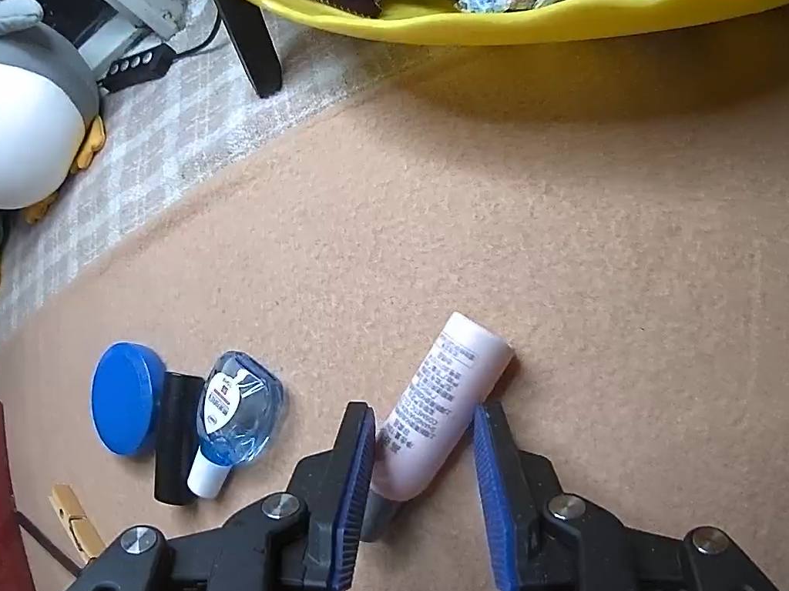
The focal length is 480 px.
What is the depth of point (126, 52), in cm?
26.2
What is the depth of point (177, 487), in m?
0.152
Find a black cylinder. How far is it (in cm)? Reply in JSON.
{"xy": [179, 437], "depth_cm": 15.5}
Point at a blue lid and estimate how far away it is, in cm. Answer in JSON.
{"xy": [129, 410], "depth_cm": 16.7}
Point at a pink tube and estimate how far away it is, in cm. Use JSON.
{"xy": [441, 406], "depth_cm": 12.3}
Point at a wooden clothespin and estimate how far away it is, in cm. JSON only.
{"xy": [75, 522], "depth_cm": 17.4}
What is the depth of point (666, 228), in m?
0.129
